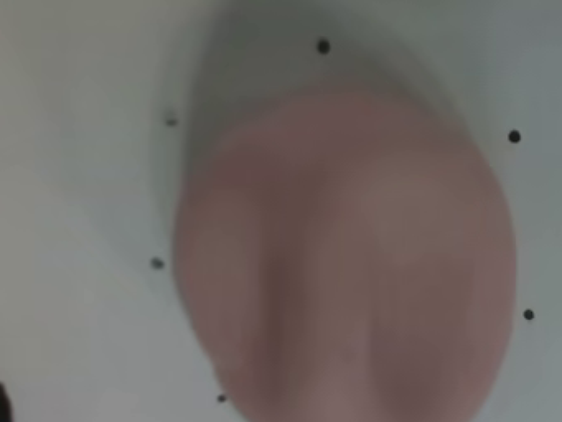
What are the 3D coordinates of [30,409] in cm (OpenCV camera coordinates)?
(-5.3, 4.2, 22.0)

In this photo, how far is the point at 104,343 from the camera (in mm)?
214

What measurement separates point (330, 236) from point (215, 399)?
6.8 cm

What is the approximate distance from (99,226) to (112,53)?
3.5 cm

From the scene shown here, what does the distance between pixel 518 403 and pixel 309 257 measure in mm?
75

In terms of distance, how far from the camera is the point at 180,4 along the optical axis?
0.19m

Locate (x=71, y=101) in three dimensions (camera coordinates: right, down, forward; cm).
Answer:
(-4.0, -2.1, 19.7)

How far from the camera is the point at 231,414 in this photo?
218 millimetres

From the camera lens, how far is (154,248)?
0.675 ft

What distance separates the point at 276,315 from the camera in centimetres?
16.9

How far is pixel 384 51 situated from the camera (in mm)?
189

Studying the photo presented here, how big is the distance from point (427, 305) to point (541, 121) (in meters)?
0.05

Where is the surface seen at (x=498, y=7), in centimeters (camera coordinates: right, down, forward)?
(4.1, -3.8, 18.5)

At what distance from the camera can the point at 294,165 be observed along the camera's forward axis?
6.68 inches

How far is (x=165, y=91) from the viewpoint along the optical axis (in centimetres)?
19.5

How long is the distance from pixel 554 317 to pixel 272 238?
71mm

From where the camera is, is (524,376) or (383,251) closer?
(383,251)

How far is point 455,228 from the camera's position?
0.563 ft

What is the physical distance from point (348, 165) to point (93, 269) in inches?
2.64
